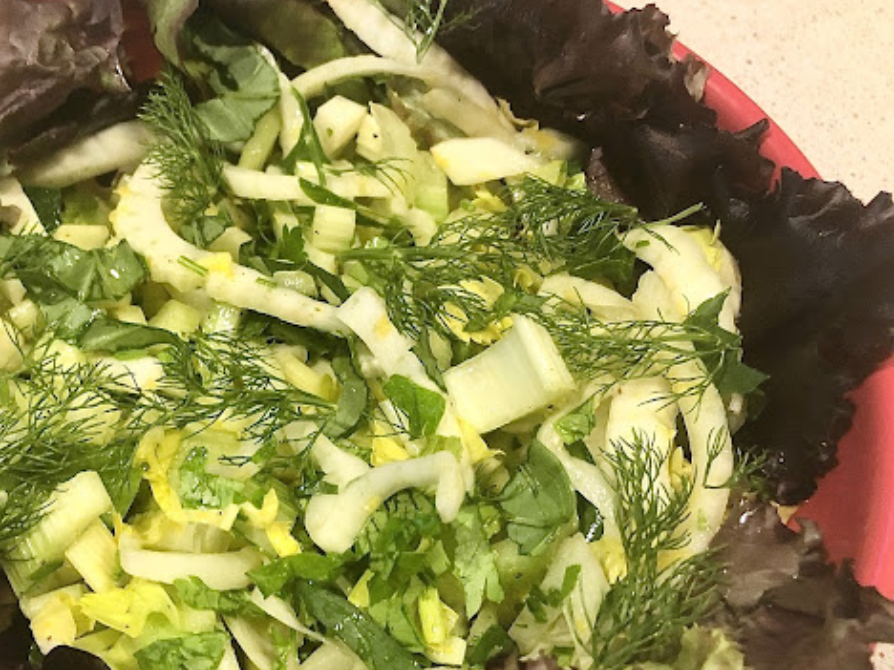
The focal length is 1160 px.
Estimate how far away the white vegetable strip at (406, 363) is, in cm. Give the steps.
Edge pixels: (341, 304), (473, 481)
True size ≈ 5.7 cm
Size in pixels = √((473 - 341)² + (481 - 304)²) = 221 px
Distance = focal length · true size / size in pixels = 1160 · 5.7 / 221 = 29.9 cm
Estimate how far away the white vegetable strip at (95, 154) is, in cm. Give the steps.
Edge pixels: (27, 186), (153, 133)
True size ≈ 4.0 cm
Size in pixels = √((153 - 27)² + (186 - 133)²) = 137 px
Distance = focal length · true size / size in pixels = 1160 · 4.0 / 137 = 33.9 cm
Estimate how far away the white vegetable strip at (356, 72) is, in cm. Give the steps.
Edge pixels: (292, 86), (431, 69)
True size ≈ 4.1 cm
Size in pixels = √((431 - 292)² + (86 - 69)²) = 140 px
Distance = focal length · true size / size in pixels = 1160 · 4.1 / 140 = 34.0 cm
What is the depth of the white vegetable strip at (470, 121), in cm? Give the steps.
Edge pixels: (417, 97), (523, 144)
True size ≈ 3.4 cm
Size in pixels = √((523 - 417)² + (144 - 97)²) = 116 px
Distance = focal length · true size / size in pixels = 1160 · 3.4 / 116 = 34.0 cm
